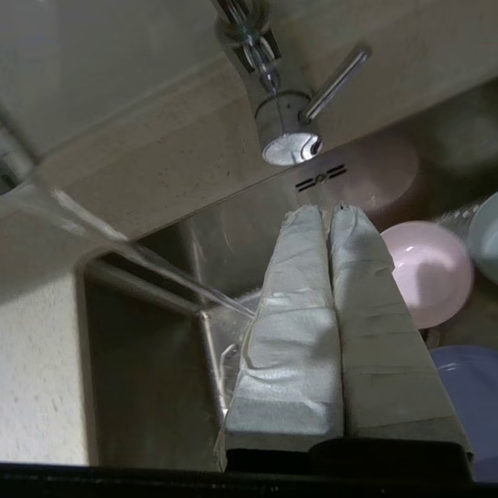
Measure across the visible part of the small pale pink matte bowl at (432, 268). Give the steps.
Physical size ≈ 11.5 cm
Opposite edges: (413, 221), (451, 316)
Apparent size = √((451 - 413)² + (316 - 221)²) = 102 px
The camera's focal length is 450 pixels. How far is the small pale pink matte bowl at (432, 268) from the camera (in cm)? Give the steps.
Distance from the camera = focal length · physical size / apparent size = 450 · 11.5 / 102 = 50.7 cm
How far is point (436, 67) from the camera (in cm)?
37.0
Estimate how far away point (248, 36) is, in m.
0.309
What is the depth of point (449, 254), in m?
0.514
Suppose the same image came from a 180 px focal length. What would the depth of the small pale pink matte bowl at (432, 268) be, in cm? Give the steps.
Distance from the camera = focal length · physical size / apparent size = 180 · 11.5 / 102 = 20.3 cm
